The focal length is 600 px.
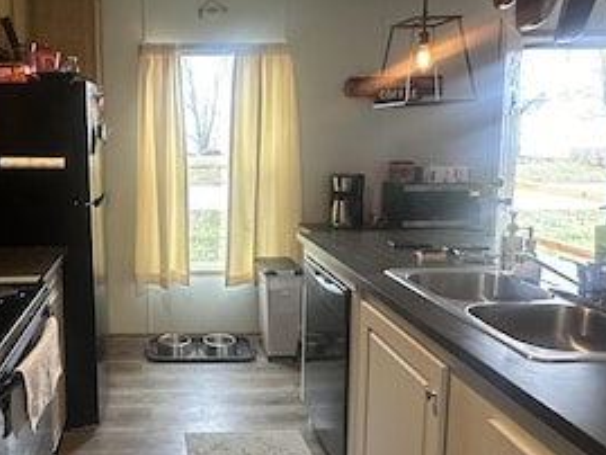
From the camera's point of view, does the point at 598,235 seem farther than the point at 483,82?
No

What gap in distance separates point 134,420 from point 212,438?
0.42m

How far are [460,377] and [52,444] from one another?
149 cm

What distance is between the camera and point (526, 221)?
475 cm

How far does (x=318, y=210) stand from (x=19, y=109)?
230 cm

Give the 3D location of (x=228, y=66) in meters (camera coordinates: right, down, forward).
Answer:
(-0.53, -1.08, 3.96)

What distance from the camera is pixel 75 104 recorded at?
2.46 meters

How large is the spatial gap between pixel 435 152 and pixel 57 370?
3.09 meters

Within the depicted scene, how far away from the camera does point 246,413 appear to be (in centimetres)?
310

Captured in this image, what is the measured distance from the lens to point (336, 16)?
409 cm

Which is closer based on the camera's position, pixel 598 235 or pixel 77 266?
pixel 598 235

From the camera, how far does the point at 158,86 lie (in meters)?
3.78

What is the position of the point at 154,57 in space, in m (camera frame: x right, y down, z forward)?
(-0.99, -1.11, 3.74)

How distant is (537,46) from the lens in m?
4.52

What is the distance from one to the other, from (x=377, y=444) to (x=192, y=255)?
229 centimetres

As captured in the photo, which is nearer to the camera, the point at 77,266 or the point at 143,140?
the point at 77,266

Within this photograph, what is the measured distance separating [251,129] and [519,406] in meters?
2.90

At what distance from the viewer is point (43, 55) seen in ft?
8.66

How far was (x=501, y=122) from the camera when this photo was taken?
4459 millimetres

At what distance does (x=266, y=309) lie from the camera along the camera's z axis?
382 centimetres

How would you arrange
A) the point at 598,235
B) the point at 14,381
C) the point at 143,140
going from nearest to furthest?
the point at 14,381 → the point at 598,235 → the point at 143,140

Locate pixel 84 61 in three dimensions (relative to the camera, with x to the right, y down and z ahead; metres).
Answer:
(-1.30, -0.98, 3.29)

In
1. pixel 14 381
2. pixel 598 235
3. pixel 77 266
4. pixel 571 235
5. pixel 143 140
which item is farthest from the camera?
pixel 571 235
